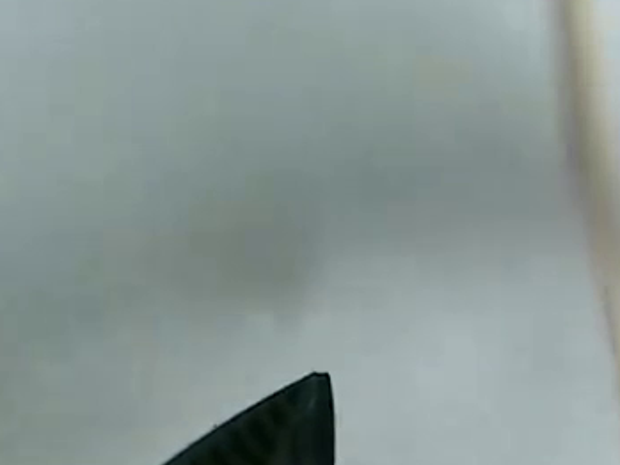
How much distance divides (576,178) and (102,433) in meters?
0.115

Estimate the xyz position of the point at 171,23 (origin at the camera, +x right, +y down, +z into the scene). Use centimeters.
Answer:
(-2.7, -4.0, 16.0)

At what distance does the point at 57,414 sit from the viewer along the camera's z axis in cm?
15.5

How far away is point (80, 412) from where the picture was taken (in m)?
0.156

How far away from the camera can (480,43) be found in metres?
0.175

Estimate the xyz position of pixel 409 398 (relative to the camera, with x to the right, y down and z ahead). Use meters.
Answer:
(0.021, 0.035, 0.169)

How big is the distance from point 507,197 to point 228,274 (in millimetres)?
63

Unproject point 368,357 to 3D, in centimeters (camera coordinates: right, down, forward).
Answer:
(1.2, 2.6, 16.8)

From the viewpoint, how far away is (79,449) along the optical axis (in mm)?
156

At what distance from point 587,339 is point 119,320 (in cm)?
10.1

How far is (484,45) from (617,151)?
42 millimetres

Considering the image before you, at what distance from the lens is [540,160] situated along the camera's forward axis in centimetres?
17.8

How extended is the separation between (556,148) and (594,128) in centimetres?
1.2

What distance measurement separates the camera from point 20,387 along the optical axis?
0.505 ft

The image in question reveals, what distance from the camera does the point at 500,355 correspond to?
173 mm

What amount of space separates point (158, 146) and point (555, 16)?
92mm

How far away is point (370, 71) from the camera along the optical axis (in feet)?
0.555

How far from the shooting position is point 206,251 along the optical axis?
161 mm
